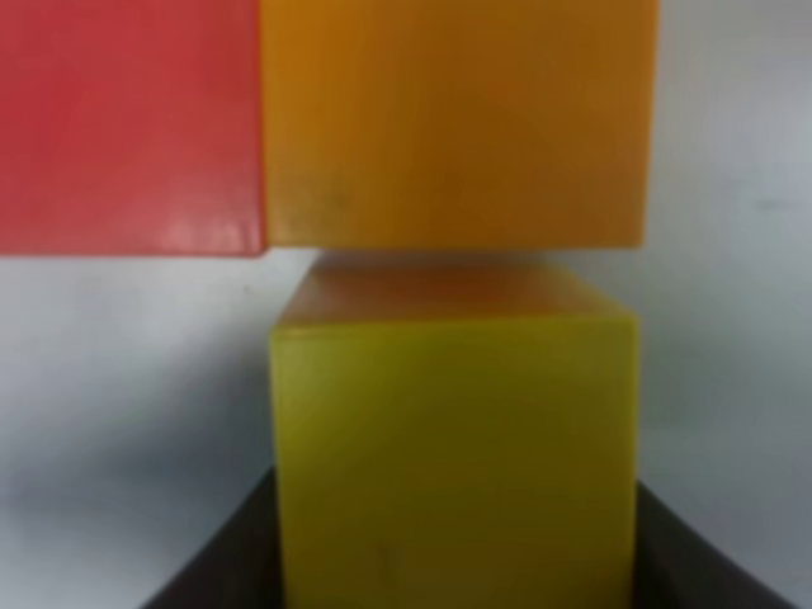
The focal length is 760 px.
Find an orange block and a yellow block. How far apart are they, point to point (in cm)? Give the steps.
Orange block: at (438, 123), depth ≈ 8.2 cm
Yellow block: at (454, 402), depth ≈ 8.2 cm
Gap across the image ≈ 3.0 cm
Depth gap = 8.2 − 8.2 = 0.0 cm
Distance = √(gap across the image² + depth gap²) = √(3.0² + 0.0²) = 3.0 cm
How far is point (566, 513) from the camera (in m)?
0.09
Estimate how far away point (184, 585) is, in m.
0.08
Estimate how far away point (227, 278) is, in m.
0.11
